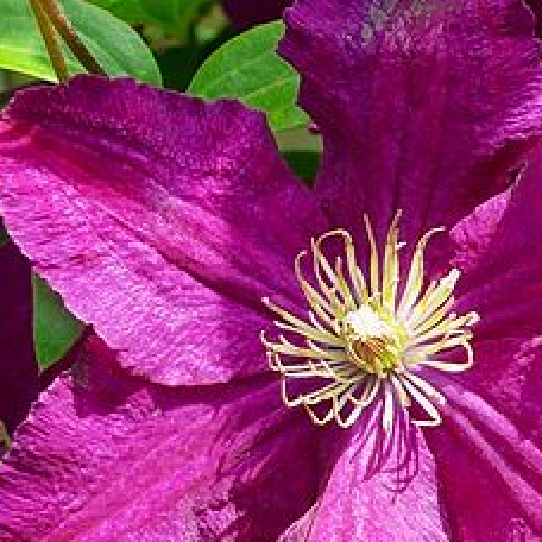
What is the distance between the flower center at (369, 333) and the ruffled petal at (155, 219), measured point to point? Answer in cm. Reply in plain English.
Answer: The straight-line distance between the flower center at (369, 333) and the ruffled petal at (155, 219) is 4.1 centimetres.
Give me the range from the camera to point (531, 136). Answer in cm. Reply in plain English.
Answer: Point (531, 136) lies at roughly 46.3 centimetres from the camera.
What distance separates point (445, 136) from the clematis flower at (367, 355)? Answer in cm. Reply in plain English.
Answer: The distance separating point (445, 136) and the clematis flower at (367, 355) is roughly 4.0 centimetres.
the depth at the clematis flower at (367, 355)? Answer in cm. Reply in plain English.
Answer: From the viewpoint of this photo, the clematis flower at (367, 355) is 46.9 centimetres away.
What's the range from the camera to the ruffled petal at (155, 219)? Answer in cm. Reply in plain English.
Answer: Along the camera's viewing axis, the ruffled petal at (155, 219) is 45.9 centimetres out.
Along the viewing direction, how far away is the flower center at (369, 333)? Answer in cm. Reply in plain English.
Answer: The z-distance from the camera to the flower center at (369, 333) is 46.8 centimetres.
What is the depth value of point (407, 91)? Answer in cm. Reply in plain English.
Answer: The camera is separated from point (407, 91) by 46.6 centimetres.
